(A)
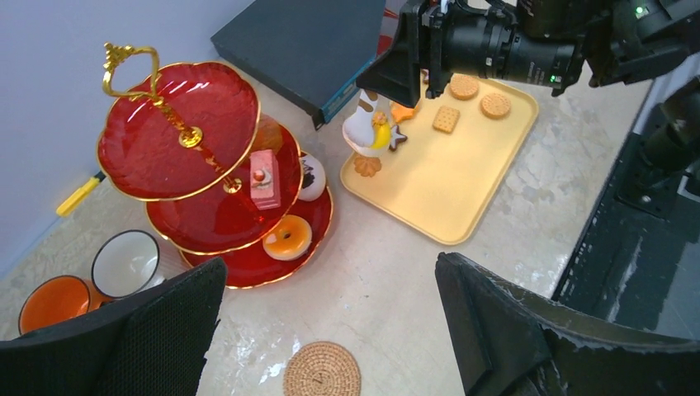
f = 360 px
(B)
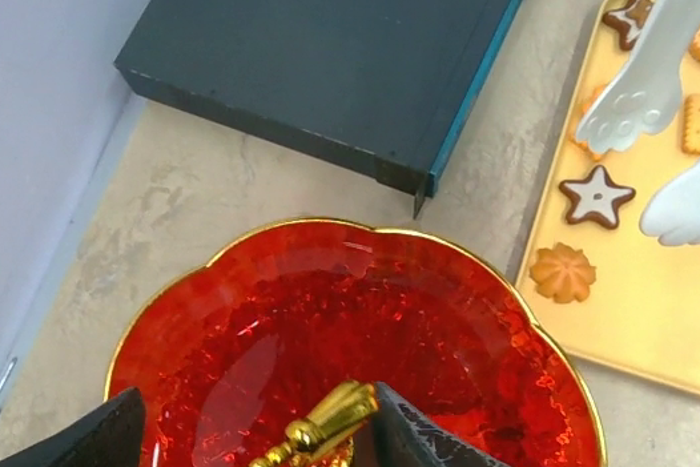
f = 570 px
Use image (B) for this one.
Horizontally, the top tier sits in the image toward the right.
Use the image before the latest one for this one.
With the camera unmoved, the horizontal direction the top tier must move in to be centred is right.
